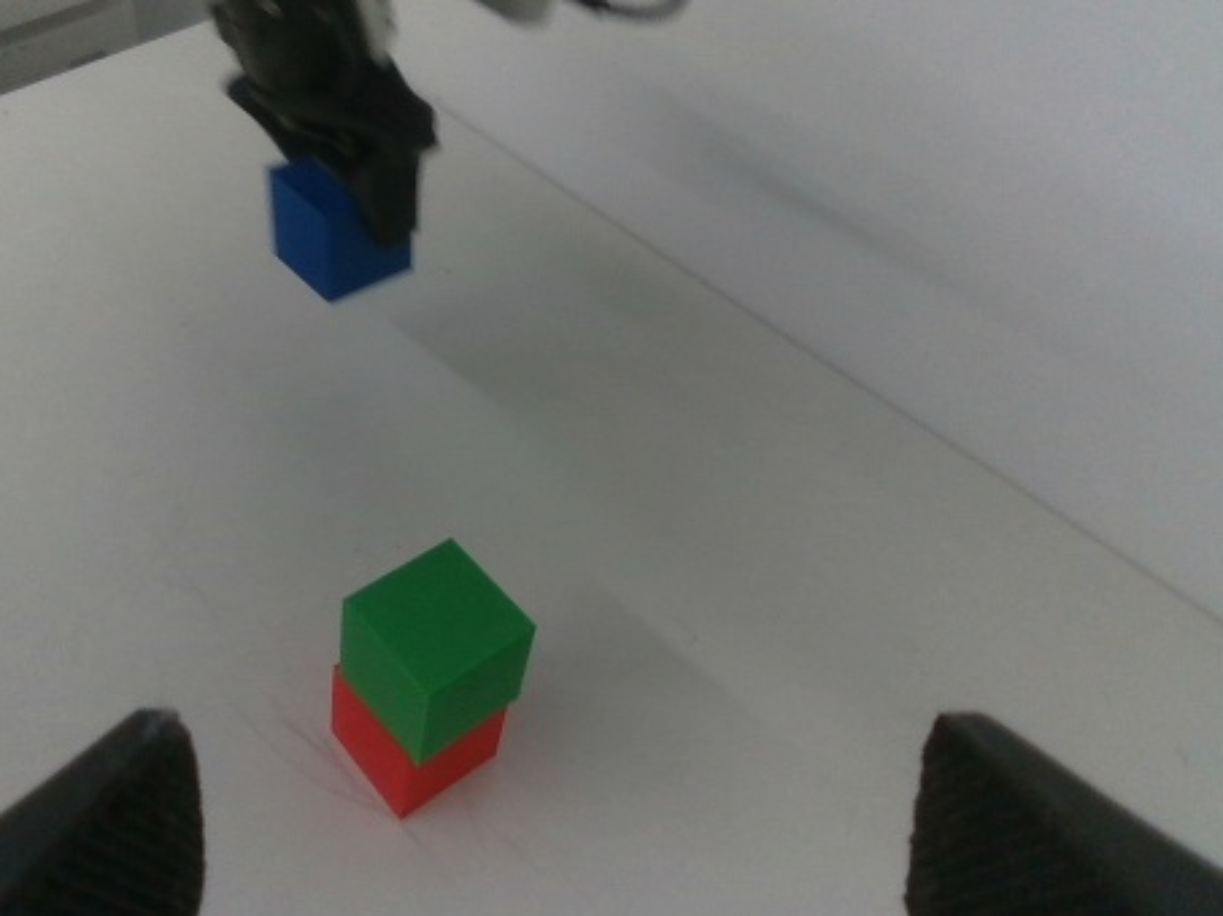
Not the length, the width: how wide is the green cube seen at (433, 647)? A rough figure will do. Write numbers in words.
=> Three inches.
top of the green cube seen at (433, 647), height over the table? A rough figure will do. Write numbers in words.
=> Four inches.
